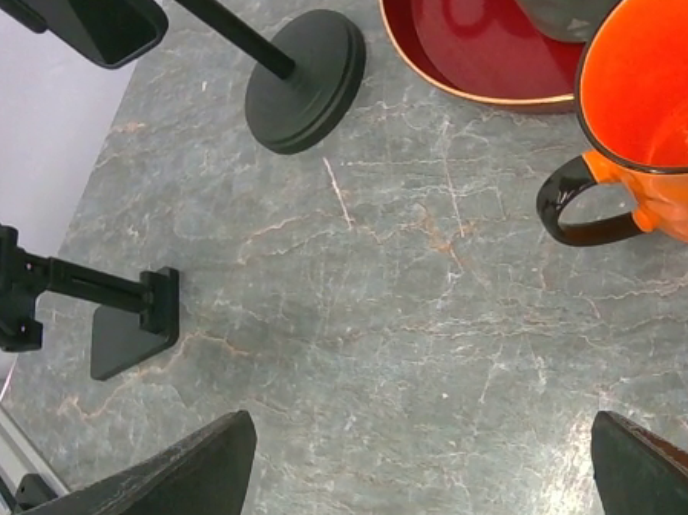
In this image, how far are the gripper's fingertips from the red tray located at (460, 31)? Answer in cm. Say it as you would aloud. thirty-one centimetres
Left/right offset of the black round phone stand located at (294, 111) with respect to the end effector? Answer in cm. Say it as you would aloud. nine centimetres left
With 70 centimetres more along my pointing direction, would I still be short of the black round phone stand located at (294, 111)? no
